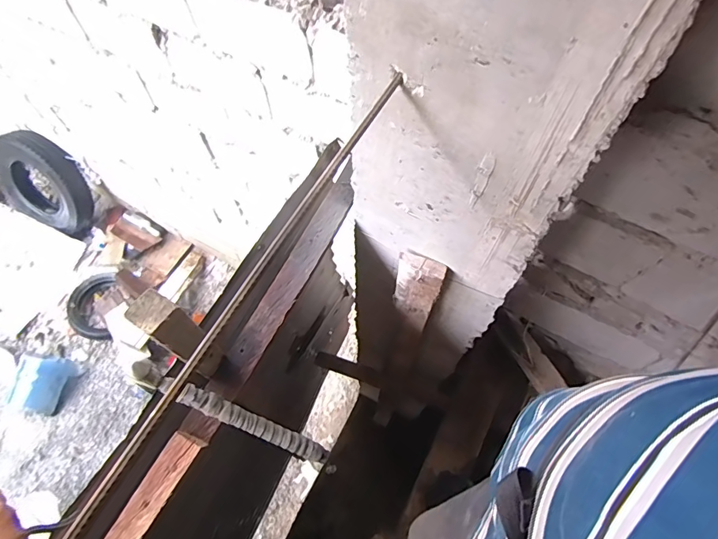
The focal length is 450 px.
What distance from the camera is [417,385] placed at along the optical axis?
4.471 feet

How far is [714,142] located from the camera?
63.5 centimetres

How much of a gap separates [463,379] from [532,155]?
3.197 ft

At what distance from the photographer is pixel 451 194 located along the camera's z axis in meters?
0.619

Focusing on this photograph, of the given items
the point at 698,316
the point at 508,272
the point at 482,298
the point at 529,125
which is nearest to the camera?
the point at 529,125

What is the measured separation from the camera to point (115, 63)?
1.728m

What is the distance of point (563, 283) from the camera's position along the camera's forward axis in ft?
3.596

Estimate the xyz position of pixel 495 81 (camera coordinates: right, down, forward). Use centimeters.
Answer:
(13.6, -18.7, 44.9)

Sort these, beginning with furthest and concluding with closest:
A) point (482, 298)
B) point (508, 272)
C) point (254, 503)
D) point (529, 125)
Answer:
point (254, 503) > point (482, 298) > point (508, 272) > point (529, 125)

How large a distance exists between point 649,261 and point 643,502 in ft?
2.439

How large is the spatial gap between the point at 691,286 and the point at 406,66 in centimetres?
75.3

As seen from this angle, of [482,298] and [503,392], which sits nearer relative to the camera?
[482,298]

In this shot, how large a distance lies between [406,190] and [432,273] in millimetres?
174

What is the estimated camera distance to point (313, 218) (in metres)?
0.815

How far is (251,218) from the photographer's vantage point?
2.314 metres

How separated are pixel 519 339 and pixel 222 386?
95.4 centimetres

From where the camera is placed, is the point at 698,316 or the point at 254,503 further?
the point at 254,503

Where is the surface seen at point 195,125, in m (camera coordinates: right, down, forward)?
(-0.659, -0.581, 1.811)

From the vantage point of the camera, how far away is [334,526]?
211.8 cm

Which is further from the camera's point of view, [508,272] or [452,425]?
[452,425]

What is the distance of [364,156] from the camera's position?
663mm

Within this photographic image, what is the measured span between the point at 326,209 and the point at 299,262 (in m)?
0.118

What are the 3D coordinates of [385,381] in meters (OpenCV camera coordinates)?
(0.082, 0.347, 1.387)
